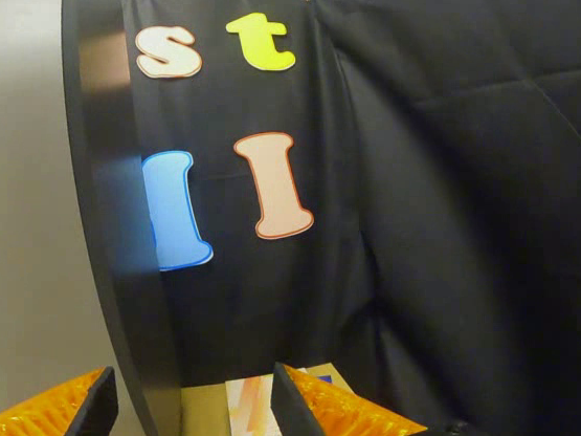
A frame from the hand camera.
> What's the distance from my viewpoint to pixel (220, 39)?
89.0 centimetres
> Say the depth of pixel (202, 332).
78.5 centimetres
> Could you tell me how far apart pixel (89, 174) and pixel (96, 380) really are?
19.9 centimetres
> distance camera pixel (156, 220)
70.9 centimetres
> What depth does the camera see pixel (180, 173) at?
75.2 centimetres
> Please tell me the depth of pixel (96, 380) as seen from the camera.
11.0 centimetres
